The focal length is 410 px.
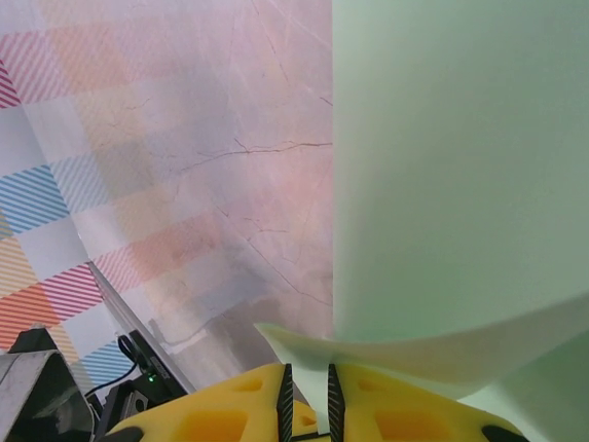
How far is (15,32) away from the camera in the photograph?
36.6 cm

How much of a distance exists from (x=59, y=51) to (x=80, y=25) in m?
0.073

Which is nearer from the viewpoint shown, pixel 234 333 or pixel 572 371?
pixel 572 371

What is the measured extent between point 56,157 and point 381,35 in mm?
505

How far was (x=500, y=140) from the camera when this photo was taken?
2.63 inches

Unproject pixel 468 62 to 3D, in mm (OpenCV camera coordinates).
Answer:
(29, -26, 66)

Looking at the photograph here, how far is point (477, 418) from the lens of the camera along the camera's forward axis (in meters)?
0.063

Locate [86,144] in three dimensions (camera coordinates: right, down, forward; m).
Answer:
(-0.163, -0.060, 0.320)

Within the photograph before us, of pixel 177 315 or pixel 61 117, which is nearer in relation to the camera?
pixel 177 315

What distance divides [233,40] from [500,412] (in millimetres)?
117

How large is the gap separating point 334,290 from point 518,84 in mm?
79

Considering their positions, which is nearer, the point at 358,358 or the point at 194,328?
the point at 358,358

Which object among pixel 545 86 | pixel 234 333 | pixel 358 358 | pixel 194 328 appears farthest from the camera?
pixel 194 328

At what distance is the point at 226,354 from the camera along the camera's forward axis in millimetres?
247

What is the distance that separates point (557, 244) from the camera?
0.066 metres

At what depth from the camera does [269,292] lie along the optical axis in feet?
0.529

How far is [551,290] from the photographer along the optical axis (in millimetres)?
70

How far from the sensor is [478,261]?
0.080 metres

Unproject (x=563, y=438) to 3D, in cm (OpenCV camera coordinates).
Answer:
(5.5, 4.4, 7.9)

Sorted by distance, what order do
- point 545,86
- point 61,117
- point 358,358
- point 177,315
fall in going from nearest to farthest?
point 545,86 < point 358,358 < point 177,315 < point 61,117

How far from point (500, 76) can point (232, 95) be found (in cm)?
8.3

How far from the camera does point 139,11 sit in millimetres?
154

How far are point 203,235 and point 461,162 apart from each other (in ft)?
0.473
